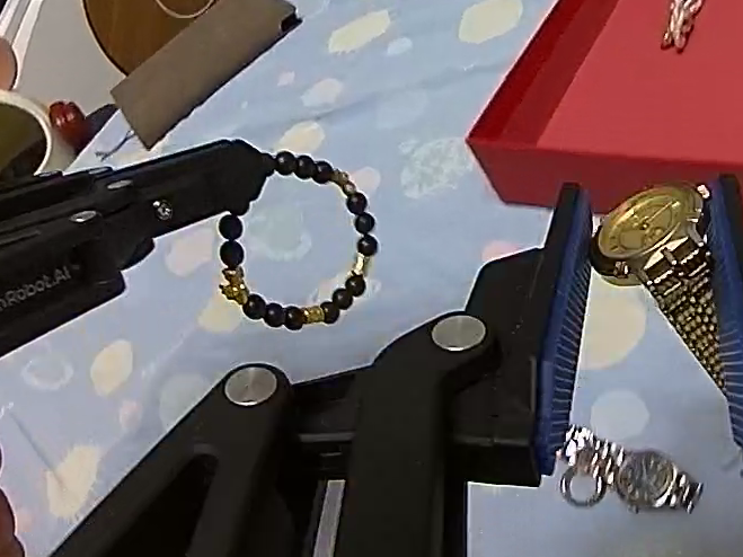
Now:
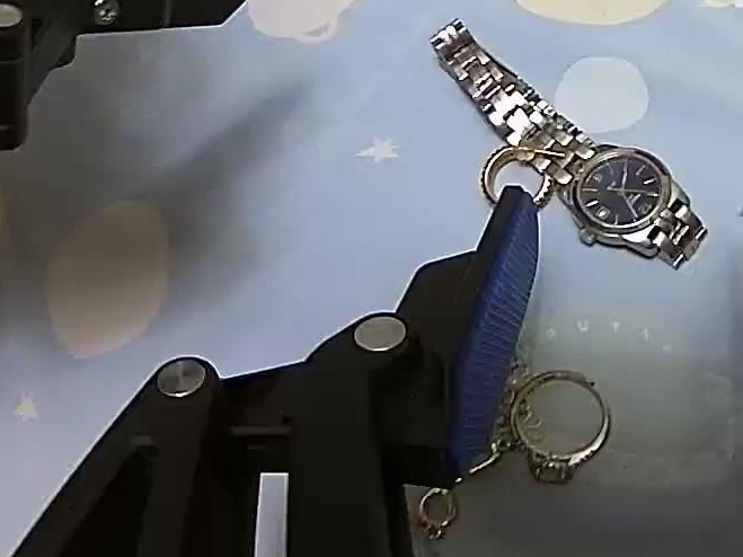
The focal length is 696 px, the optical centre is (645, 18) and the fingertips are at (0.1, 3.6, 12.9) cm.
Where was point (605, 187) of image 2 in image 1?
[634, 477]
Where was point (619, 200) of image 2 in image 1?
[644, 483]
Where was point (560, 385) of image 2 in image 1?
out of view
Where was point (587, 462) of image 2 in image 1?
out of view
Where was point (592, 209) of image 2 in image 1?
[630, 492]
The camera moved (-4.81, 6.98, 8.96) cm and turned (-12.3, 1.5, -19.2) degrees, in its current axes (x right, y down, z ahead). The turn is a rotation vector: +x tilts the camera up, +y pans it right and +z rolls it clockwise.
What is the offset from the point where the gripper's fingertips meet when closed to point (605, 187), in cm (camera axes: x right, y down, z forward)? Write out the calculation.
Match in image 1: (634, 477)
Lens distortion: too large to triangulate
Depth ≈ 15.7 cm
Right of the camera = (x - centre x) × depth / focal length = (605 - 645) × 15.7 / 696 = -0.9 cm
Down from the camera = (y - centre y) × depth / focal length = (187 - 18) × 15.7 / 696 = 3.8 cm
From the fingertips = (right, down, depth) - fingertips = (-0.9, 3.8, 15.7) - (0.1, 3.6, 12.9) = (-1.0, 0.2, 2.8) cm
Between the fingers? no
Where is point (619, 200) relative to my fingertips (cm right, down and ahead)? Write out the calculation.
Match in image 1: (644, 483)
Lens distortion: too large to triangulate
Depth ≈ 15.4 cm
Right of the camera = (x - centre x) × depth / focal length = (619 - 645) × 15.4 / 696 = -0.6 cm
Down from the camera = (y - centre y) × depth / focal length = (200 - 18) × 15.4 / 696 = 4.0 cm
From the fingertips = (right, down, depth) - fingertips = (-0.6, 4.0, 15.4) - (0.1, 3.6, 12.9) = (-0.7, 0.4, 2.5) cm
Between the fingers? no
